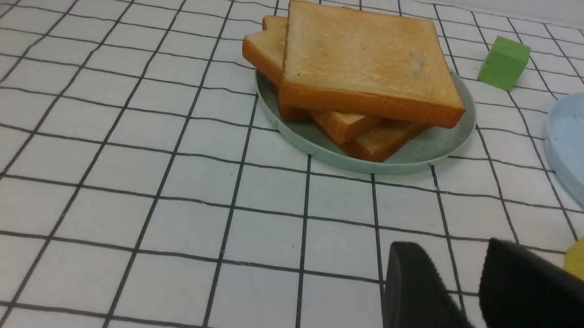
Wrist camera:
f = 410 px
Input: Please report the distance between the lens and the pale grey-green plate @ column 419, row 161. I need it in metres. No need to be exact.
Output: 0.30
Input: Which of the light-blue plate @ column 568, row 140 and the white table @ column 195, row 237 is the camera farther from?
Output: light-blue plate
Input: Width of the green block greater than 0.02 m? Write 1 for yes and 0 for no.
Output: 1
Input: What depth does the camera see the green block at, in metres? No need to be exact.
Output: 0.39
